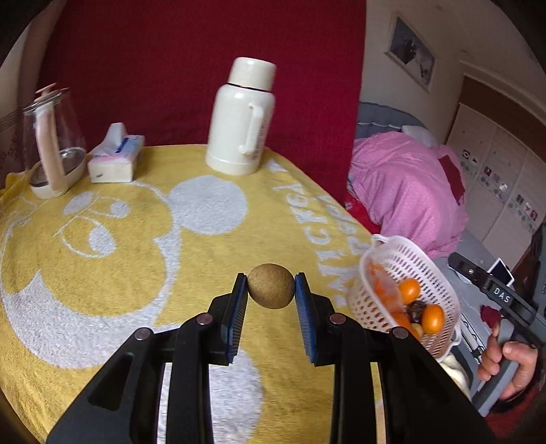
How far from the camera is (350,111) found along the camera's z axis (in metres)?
1.07

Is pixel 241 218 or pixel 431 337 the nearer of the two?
pixel 431 337

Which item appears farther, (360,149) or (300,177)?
(360,149)

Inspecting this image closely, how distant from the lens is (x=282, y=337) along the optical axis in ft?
0.65

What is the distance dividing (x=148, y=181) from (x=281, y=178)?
286 millimetres

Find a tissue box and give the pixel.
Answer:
(116, 157)

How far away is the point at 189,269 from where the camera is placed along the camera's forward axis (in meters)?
0.23

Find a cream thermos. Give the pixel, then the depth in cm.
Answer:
[242, 116], 35.4 cm

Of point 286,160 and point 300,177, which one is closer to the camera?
point 300,177

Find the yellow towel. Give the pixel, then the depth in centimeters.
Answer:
(143, 260), 22.0 centimeters

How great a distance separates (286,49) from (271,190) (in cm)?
87.4

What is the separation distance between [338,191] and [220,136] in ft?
3.43

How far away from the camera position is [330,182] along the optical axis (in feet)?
4.03

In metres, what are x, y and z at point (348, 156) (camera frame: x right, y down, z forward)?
(0.484, -0.427, 1.203)

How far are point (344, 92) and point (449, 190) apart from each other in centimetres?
96.2

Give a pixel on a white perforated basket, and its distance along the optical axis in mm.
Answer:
(423, 270), 261 mm

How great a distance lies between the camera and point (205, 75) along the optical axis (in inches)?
27.36

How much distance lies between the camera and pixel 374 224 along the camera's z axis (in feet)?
3.78

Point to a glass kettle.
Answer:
(53, 143)

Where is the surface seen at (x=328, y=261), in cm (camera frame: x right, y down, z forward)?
(8.7, 5.4, 30.6)

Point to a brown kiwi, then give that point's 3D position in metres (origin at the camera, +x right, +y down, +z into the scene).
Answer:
(270,286), at (0.000, 0.034, 0.113)

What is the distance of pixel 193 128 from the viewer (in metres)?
0.79

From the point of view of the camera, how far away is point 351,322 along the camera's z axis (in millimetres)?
75
